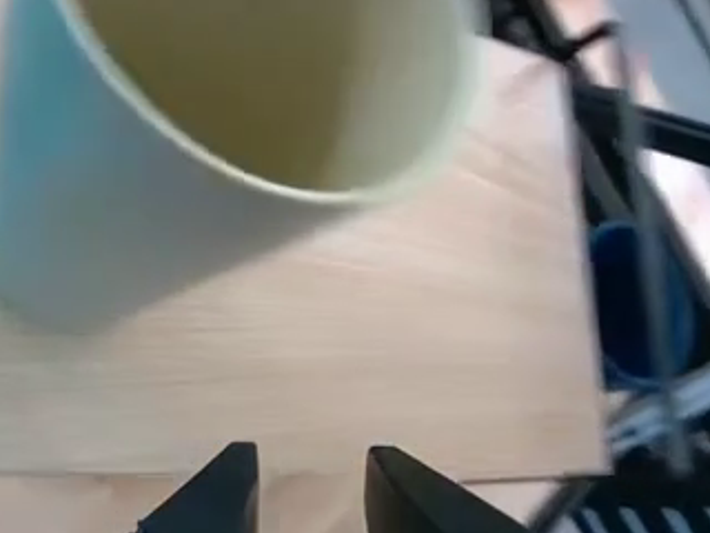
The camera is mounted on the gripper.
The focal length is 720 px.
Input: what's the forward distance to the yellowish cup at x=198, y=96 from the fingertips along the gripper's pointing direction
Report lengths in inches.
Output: Around 2.8in forward.
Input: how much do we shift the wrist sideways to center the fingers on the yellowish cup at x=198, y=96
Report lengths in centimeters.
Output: That's 2.2cm left.
